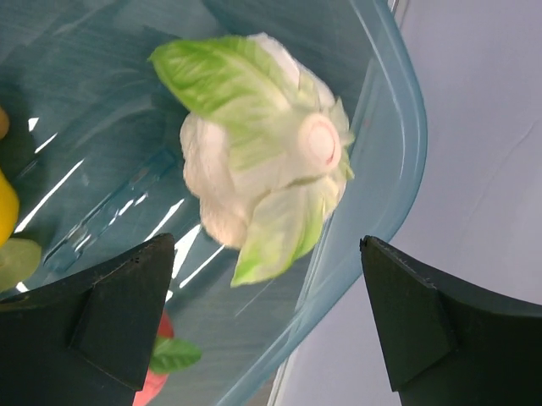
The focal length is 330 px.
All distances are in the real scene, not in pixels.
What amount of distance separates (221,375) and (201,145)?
0.226 meters

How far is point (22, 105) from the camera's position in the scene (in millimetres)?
185

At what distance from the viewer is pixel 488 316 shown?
62 mm

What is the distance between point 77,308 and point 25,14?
179 mm

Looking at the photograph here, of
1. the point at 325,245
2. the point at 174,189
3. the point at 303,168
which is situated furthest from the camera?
the point at 325,245

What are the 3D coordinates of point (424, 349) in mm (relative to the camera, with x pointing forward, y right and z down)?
(88, 41, 39)

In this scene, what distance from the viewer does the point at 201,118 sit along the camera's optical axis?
16.4 centimetres

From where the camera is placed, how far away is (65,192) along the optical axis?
20.6 centimetres

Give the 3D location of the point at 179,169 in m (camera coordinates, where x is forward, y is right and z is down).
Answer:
(0.231, -0.065, -0.023)

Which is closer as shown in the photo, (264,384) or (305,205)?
(305,205)

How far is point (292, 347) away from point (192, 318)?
112 mm

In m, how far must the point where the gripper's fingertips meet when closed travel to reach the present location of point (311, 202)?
0.039

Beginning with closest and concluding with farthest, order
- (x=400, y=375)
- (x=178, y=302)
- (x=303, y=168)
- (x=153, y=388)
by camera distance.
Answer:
(x=400, y=375), (x=303, y=168), (x=153, y=388), (x=178, y=302)

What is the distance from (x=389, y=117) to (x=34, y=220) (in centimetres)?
27.5

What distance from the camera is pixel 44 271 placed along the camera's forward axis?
213 mm

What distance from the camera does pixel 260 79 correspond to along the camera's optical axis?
16.5cm

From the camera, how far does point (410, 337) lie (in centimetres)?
9.7

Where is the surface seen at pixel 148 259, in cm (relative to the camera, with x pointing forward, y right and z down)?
(11.9, -4.4, 2.0)

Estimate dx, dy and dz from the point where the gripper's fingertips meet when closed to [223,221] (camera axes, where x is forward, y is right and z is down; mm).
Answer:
(30, -24, -8)

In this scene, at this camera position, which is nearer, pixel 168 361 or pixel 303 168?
pixel 303 168

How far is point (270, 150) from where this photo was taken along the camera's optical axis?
165mm

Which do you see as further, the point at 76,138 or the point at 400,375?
the point at 76,138

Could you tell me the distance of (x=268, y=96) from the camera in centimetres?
16.5

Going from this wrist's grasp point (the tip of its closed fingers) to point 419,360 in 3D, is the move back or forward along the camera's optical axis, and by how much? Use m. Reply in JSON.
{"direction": "back", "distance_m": 0.059}

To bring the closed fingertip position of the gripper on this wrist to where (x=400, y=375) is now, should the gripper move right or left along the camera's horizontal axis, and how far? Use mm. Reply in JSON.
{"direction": "right", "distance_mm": 43}

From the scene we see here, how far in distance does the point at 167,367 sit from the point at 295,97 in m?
0.171

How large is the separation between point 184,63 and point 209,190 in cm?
6.5
